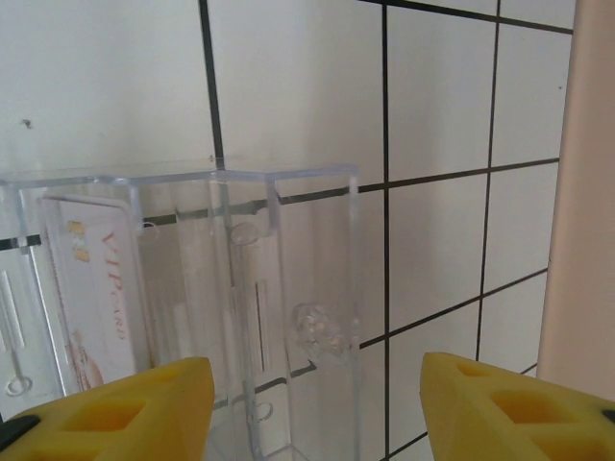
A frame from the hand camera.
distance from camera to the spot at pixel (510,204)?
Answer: 29.7 cm
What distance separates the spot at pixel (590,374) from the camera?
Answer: 36.1 cm
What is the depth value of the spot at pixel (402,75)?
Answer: 21.7 cm
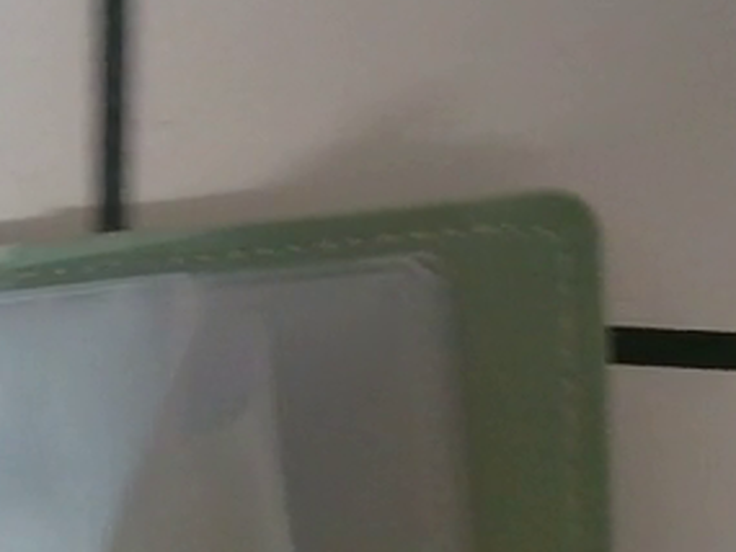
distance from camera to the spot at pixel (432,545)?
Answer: 10.0 cm
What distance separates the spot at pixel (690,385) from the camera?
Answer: 10.9 cm
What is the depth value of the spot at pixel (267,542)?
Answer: 9.7 cm
